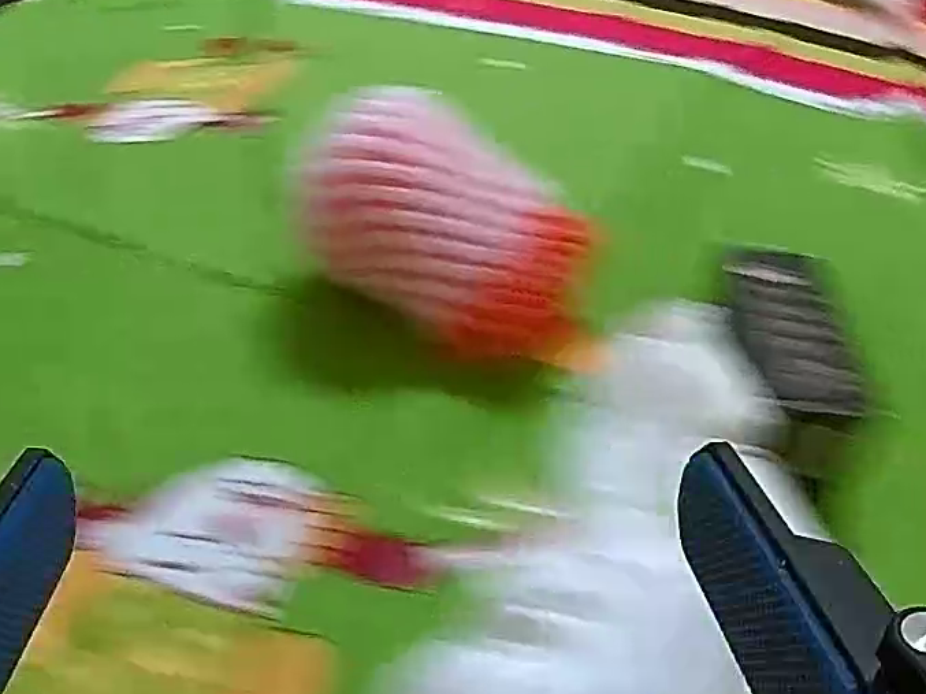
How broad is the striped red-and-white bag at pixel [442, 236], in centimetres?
6.6cm
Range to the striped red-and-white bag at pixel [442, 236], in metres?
0.268m
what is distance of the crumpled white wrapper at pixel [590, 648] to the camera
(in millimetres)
134mm
